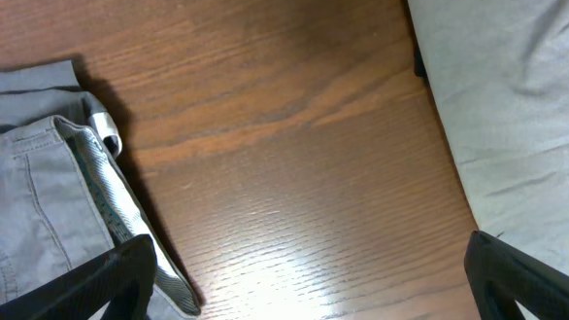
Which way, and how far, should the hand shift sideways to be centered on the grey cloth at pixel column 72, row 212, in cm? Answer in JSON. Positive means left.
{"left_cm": 20.5}

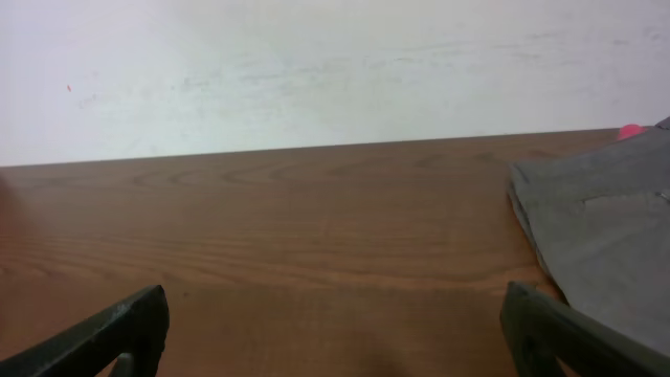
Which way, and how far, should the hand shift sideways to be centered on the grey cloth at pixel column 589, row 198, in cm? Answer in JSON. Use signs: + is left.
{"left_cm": -26.8}

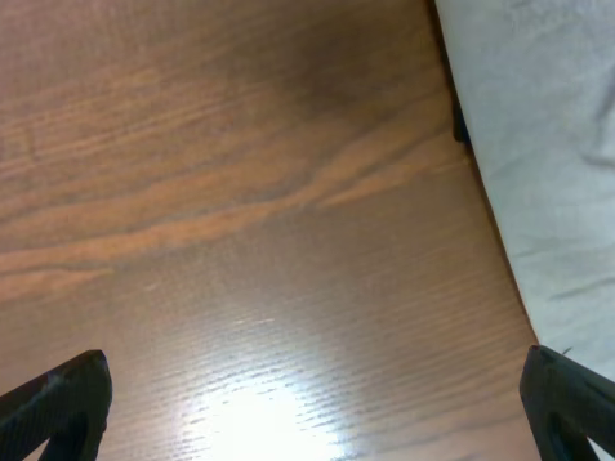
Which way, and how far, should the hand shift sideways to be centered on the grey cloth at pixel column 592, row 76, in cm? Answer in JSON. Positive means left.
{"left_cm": -15.3}

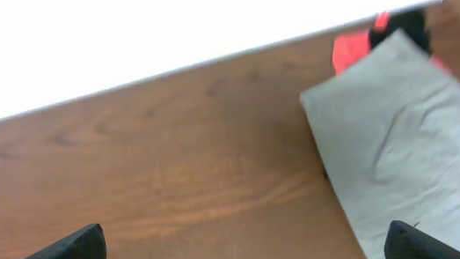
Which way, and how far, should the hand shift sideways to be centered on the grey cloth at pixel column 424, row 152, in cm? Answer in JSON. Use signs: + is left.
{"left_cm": -26.0}

